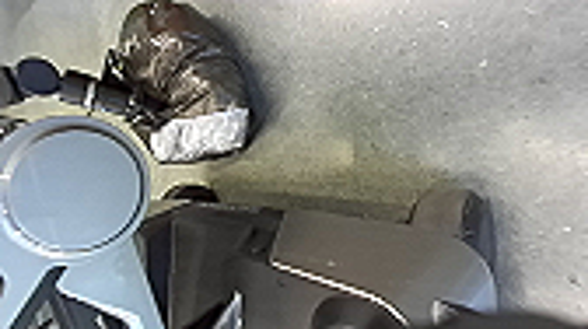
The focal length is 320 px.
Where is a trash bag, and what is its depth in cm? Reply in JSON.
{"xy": [176, 57], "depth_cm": 53.8}
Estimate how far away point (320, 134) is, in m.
0.56
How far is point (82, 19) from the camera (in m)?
1.08
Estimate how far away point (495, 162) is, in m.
0.40
